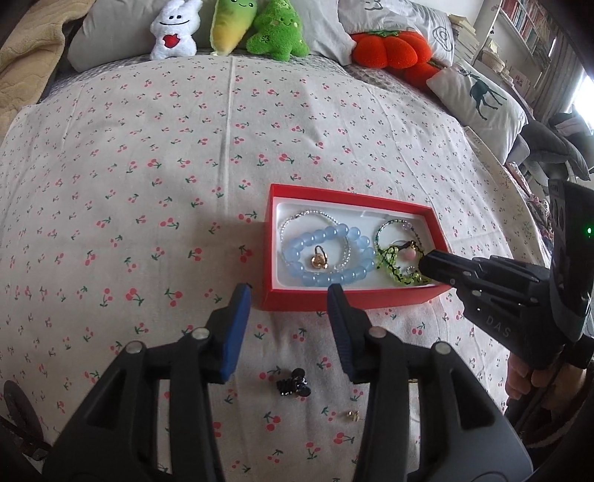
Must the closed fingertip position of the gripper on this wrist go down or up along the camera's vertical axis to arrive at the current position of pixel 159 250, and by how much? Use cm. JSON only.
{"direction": "up", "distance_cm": 2.0}

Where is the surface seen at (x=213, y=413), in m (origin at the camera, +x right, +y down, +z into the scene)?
(-0.056, 0.136, 0.126)

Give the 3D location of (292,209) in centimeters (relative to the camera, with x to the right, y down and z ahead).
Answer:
(0.4, -2.1, 19.6)

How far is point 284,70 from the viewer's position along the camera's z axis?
1.111 feet

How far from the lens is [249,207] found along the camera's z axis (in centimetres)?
22.9

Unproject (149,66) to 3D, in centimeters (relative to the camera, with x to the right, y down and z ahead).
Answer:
(-24.7, -29.9, 26.8)

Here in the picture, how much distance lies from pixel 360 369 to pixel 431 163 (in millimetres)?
443

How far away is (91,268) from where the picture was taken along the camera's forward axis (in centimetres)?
15.1

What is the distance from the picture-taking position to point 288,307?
17.5 centimetres

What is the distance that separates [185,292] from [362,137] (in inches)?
13.55

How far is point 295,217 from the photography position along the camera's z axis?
0.194 metres

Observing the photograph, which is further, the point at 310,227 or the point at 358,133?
the point at 358,133

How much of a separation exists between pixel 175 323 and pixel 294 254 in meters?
0.109

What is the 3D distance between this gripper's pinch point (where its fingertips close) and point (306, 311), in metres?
0.068

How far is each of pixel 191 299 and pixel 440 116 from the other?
0.636m

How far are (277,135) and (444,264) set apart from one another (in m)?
0.250

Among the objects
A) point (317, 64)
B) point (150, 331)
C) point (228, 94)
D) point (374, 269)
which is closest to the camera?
point (150, 331)

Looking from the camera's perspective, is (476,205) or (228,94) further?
(476,205)

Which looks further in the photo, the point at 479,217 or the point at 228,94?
the point at 479,217

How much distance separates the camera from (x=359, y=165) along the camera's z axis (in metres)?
0.292

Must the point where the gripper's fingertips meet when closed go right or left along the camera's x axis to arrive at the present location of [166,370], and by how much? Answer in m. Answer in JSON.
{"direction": "left", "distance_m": 0.043}

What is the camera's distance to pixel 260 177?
0.811 ft

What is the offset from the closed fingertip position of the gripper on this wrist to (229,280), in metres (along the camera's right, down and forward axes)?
(-0.049, 0.004, 0.056)

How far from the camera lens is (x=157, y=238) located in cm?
18.4

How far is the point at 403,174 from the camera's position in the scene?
0.324m

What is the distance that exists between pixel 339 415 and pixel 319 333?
8.0cm

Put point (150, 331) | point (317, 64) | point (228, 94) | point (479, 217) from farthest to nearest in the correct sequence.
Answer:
1. point (317, 64)
2. point (479, 217)
3. point (228, 94)
4. point (150, 331)
